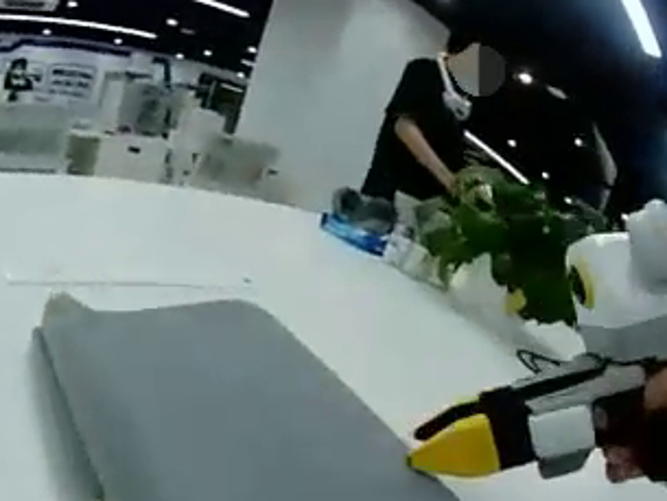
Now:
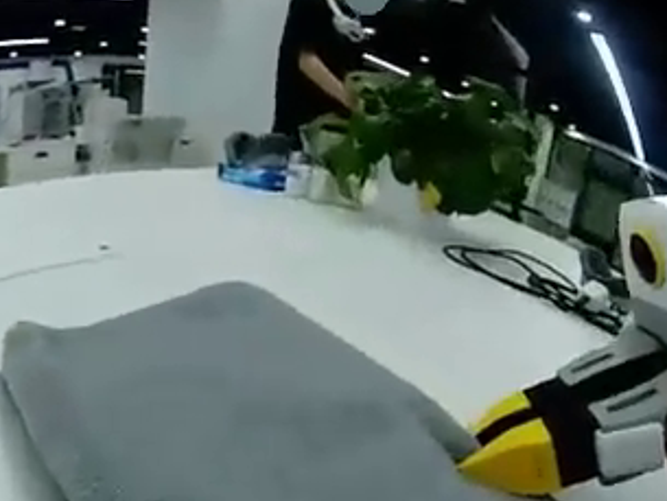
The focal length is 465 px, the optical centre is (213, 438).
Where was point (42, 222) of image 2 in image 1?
[173, 232]
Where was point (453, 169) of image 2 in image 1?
[544, 281]
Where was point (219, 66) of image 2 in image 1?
[319, 106]
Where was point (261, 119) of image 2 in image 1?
[354, 171]
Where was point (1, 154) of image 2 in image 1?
[92, 138]
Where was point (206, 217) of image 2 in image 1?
[323, 272]
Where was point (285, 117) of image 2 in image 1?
[377, 176]
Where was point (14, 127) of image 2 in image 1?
[109, 115]
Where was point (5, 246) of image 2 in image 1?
[145, 249]
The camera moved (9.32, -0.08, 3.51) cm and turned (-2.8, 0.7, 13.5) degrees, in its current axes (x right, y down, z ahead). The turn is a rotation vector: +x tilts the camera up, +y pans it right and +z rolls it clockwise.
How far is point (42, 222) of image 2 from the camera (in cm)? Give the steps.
Match in image 1: (173, 232)
Lens distortion: too large to triangulate
Depth by eye: about 51.8 cm
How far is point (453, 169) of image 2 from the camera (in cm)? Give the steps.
Match in image 1: (544, 281)
Lens distortion: too large to triangulate
Depth by eye: about 52.1 cm
